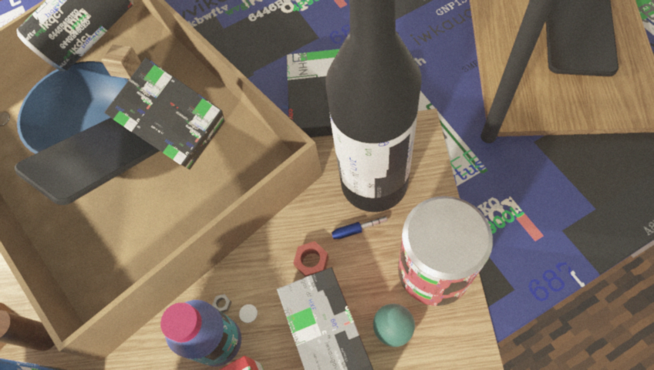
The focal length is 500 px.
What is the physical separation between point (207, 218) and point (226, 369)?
0.613 feet

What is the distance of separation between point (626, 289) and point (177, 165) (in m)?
1.203

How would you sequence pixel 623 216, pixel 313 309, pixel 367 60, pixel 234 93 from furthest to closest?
pixel 234 93
pixel 623 216
pixel 313 309
pixel 367 60

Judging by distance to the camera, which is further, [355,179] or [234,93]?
[234,93]

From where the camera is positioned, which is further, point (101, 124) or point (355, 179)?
point (101, 124)

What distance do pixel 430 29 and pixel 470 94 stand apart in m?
0.112

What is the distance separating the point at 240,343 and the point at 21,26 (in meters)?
0.432

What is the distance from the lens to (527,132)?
56.6cm

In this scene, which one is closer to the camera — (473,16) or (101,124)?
(101,124)

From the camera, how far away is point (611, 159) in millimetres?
551

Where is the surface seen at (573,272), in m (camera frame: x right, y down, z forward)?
(0.248, 0.088, 0.502)

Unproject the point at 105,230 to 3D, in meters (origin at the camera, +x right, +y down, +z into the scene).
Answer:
(-0.251, 0.052, 0.564)

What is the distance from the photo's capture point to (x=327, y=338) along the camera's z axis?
0.446m

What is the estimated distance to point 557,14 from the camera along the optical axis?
0.621 metres

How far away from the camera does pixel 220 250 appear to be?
522 millimetres

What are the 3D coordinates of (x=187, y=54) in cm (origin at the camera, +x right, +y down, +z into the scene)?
(-18.6, -17.4, 66.4)

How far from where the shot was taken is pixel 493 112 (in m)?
0.522

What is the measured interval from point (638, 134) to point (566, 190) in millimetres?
113

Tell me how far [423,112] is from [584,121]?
179mm

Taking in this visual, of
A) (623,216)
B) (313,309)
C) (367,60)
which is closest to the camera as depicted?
(367,60)

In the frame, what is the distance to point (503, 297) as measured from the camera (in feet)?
1.635

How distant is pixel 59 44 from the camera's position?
0.567 metres

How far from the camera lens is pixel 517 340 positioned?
1249 millimetres
